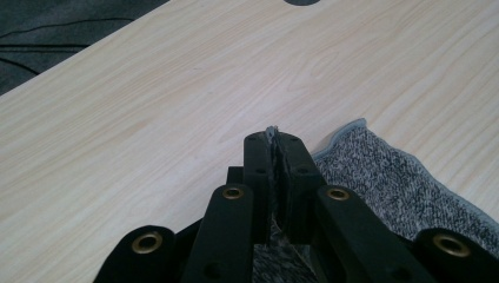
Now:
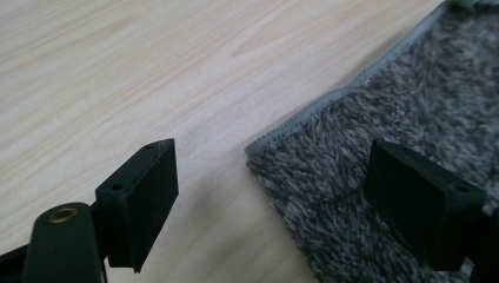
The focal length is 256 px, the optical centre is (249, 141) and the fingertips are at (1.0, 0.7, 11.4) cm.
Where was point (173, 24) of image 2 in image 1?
[177, 122]
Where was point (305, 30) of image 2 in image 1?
[266, 120]
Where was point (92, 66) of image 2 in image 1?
[123, 157]
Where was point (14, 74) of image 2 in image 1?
[70, 166]
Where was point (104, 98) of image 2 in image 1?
[132, 179]
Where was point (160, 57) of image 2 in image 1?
[169, 147]
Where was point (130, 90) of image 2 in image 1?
[149, 173]
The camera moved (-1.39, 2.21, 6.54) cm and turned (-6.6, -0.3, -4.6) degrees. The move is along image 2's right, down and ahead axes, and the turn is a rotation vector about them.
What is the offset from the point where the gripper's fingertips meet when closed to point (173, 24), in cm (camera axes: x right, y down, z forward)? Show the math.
Match in image 1: (177, 122)
Lens distortion: small
Corrected for the turn = (177, 122) rotated by (6.6, 0.3, 4.6) degrees = (180, 86)
Shift in y = 86 - 24 = 62 px
Pixels from centre = 86 - 141 = -55 px
Depth = (focal length × move down - pixels from centre × move ahead) / shift = (256 × 2.21 - (-55) × 6.54) / 62 = (565.76 - (-359.7)) / 62 = 925.46 / 62 = 14.9 cm
Right of the camera = (x - centre x) × depth / focal length = (173 - 249) × 14.9 / 256 = -4.4 cm
Down from the camera = (y - centre y) × depth / focal length = (24 - 141) × 14.9 / 256 = -6.8 cm
Offset = (right, down, depth) - fingertips = (-4.4, -6.8, 14.9) - (1.0, 0.7, 11.4) = (-5.4, -7.5, 3.5) cm
Between the fingers? no
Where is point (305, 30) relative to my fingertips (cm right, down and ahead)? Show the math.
Match in image 1: (266, 120)
Lens distortion: small
Corrected for the turn = (266, 120) rotated by (6.6, 0.3, 4.6) degrees = (270, 91)
Shift in y = 91 - 30 = 61 px
Pixels from centre = 91 - 141 = -50 px
Depth = (focal length × move down - pixels from centre × move ahead) / shift = (256 × 2.21 - (-50) × 6.54) / 61 = (565.76 - (-327)) / 61 = 892.76 / 61 = 14.6 cm
Right of the camera = (x - centre x) × depth / focal length = (305 - 249) × 14.6 / 256 = 3.2 cm
Down from the camera = (y - centre y) × depth / focal length = (30 - 141) × 14.6 / 256 = -6.3 cm
Offset = (right, down, depth) - fingertips = (3.2, -6.3, 14.6) - (1.0, 0.7, 11.4) = (2.2, -7.0, 3.2) cm
Between the fingers? no
